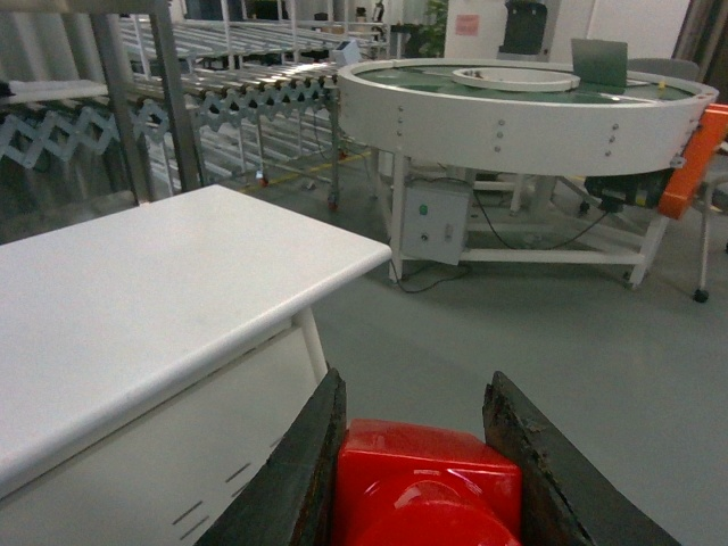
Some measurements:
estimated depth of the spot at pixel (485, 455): 8.6 centimeters.
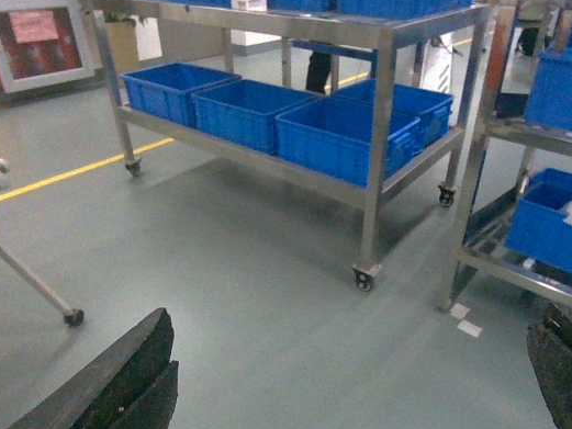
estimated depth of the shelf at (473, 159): 119.4 centimeters.
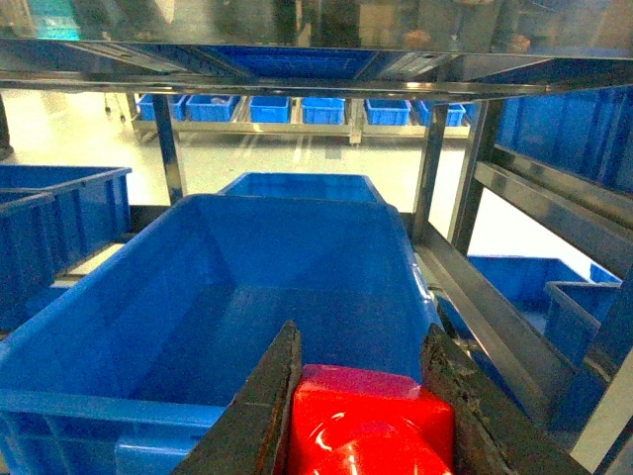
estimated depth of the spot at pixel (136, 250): 45.0 centimeters.
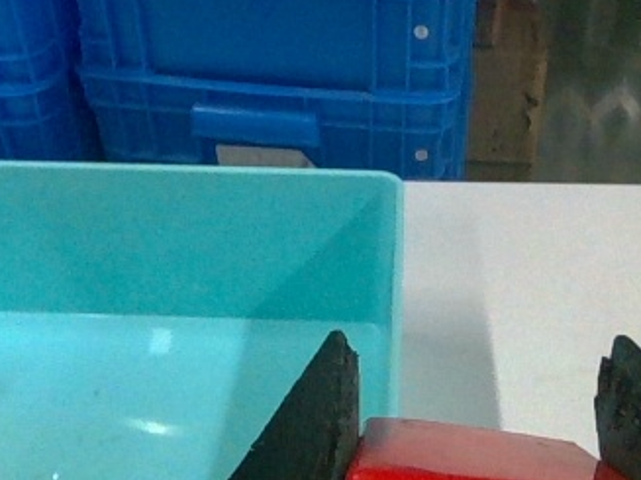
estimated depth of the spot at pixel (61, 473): 39.0 centimeters.
